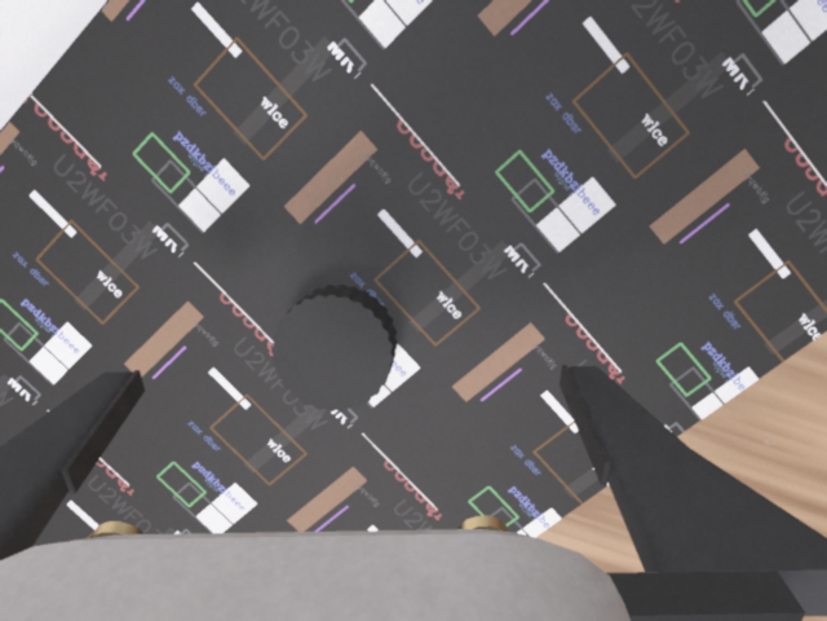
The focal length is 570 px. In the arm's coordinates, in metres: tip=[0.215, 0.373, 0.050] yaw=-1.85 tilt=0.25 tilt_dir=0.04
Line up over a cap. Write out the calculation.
Cap: at (335, 348)
Spot straight below the gripper: (371, 337)
Gap right in the image ~ -0.009 m
Gap up in the image ~ -0.002 m
Image right, in the arm's axes = (cos(yaw), sin(yaw)) = (cos(-1.85), sin(-1.85)) = (-0.276, -0.961)
Image up, in the arm's axes = (-sin(yaw), cos(yaw)) = (0.961, -0.276)
Move = gap right * image right + gap up * image up = -0.009 * (-0.276, -0.961) + (-0.002) * (0.961, -0.276) = (0.001, 0.009) m
New position = tip + move = (0.215, 0.373) + (0.001, 0.009) = (0.216, 0.382) m
Distance to move = sqrt(0.001**2 + 0.009**2) = 0.009 m
Lined up already (within 0.02 m)? 0.009 < 0.02, so yes
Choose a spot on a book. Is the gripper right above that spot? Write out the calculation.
Book: at (425, 202)
Spot straight below the gripper: (371, 337)
Gap right in the image ~ 0.012 m
Gap up in the image ~ 0.031 m
Image right, in the arm's axes = (cos(yaw), sin(yaw)) = (cos(-1.85), sin(-1.85)) = (-0.276, -0.961)
Image up, in the arm's axes = (-sin(yaw), cos(yaw)) = (0.961, -0.276)
Move = gap right * image right + gap up * image up = 0.012 * (-0.276, -0.961) + 0.031 * (0.961, -0.276) = (0.026, -0.020) m
New position = tip + move = (0.215, 0.373) + (0.026, -0.020) = (0.241, 0.353) m
Distance to move = sqrt(0.026**2 + (-0.020)**2) = 0.033 m
Lined up (within 0.02 m)? 0.033 >= 0.02, so no
